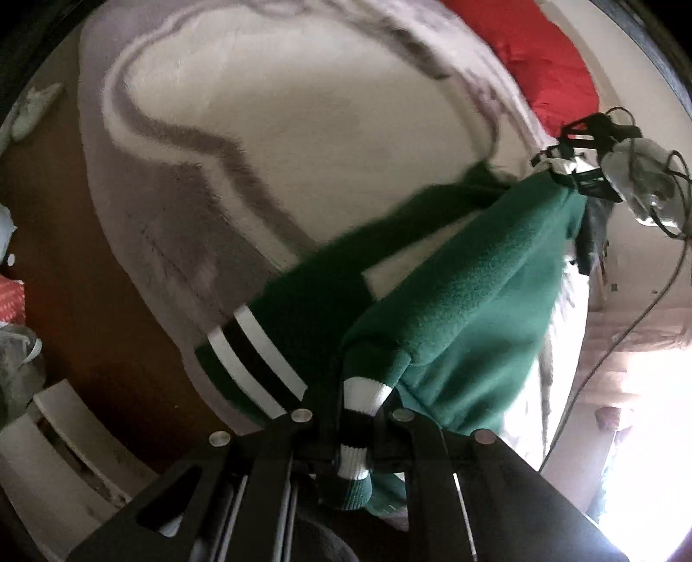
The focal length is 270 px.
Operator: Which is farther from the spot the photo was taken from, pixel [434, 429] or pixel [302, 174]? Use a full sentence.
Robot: Between pixel [302, 174] and pixel [434, 429], the one that lies farther from the camera is pixel [302, 174].
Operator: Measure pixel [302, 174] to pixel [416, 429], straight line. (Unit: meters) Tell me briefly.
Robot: Straight-line distance, pixel [302, 174] to pixel [416, 429]: 0.208 meters.
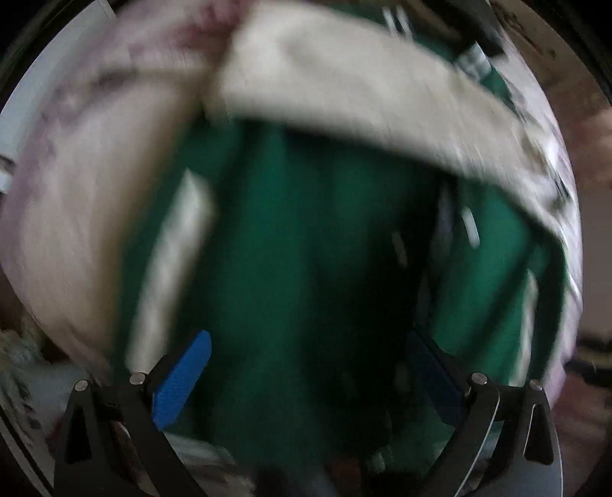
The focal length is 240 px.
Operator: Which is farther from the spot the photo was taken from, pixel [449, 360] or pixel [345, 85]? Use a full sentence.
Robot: Between pixel [345, 85] and pixel [449, 360], the one that lies farther from the camera is pixel [345, 85].
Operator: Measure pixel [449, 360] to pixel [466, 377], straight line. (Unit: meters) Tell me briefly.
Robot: Straight-line distance, pixel [449, 360] to pixel [466, 377]: 0.014 meters.
